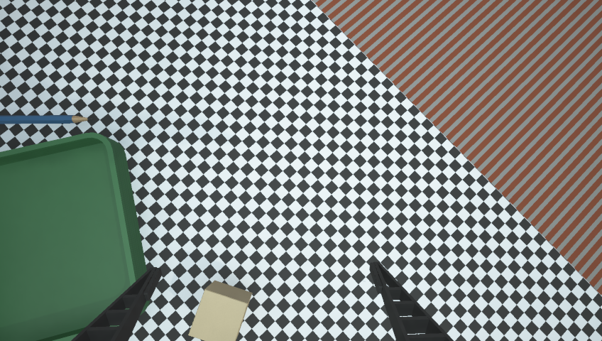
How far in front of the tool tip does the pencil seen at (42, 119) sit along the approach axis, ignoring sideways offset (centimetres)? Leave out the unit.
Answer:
15.3
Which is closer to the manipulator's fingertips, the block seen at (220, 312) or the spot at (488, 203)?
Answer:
block seen at (220, 312)
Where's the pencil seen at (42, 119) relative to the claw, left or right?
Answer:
left
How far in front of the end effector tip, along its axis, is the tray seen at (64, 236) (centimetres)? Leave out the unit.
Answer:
10.0
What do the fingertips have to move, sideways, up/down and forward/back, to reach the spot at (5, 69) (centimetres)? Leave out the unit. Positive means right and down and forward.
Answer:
-24.5, -7.4, 18.7
